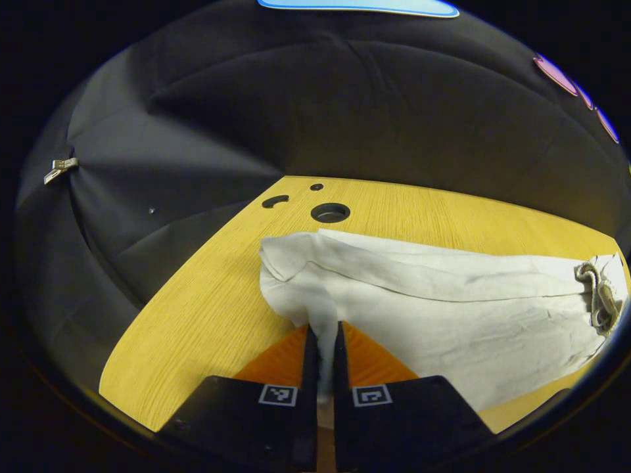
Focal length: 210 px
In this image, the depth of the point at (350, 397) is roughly 58 mm.
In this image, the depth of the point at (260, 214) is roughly 305 mm.
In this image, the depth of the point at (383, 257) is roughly 181 mm.
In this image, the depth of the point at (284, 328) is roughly 143 mm.
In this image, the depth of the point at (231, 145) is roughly 362 mm.
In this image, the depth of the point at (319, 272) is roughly 183 mm.
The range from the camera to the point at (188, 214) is 441 mm.
